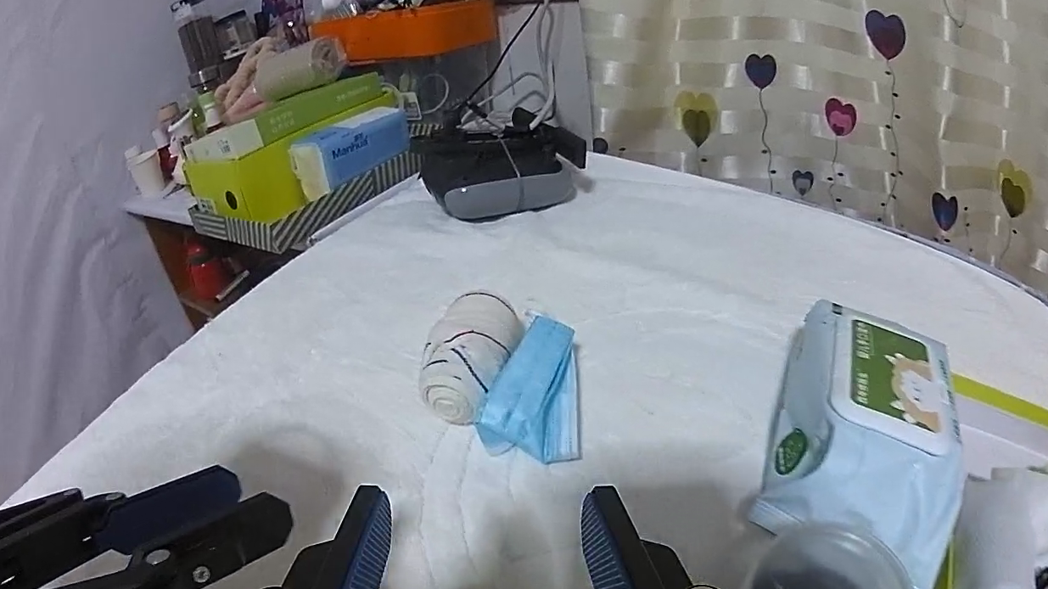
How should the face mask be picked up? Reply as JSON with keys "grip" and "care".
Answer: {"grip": "pinch gently by one edge", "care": "avoid tearing the fabric or snagging the ear loops"}
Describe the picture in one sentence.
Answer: A rolled bandage and a blue face mask lie on a white surface in front of gripper jaws, with a pack of wipes to the right, a headset behind, and a curtain with heart-shaped balloons in the background.
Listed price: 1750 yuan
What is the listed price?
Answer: The listed price is 1750 yuan.
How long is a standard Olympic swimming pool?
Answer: 50 metres
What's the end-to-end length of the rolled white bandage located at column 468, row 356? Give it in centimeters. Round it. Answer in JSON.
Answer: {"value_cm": 8}
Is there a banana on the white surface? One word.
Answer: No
